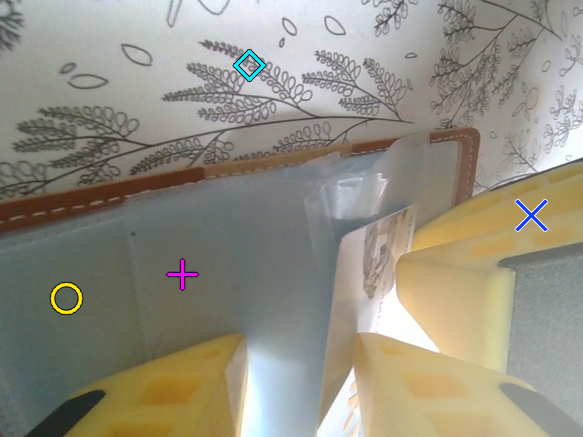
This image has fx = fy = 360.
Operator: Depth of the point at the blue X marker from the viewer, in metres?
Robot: 0.104 m
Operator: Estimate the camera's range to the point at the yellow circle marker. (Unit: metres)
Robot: 0.066 m
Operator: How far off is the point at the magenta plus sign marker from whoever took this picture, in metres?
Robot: 0.078 m
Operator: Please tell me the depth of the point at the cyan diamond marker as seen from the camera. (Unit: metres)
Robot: 0.079 m
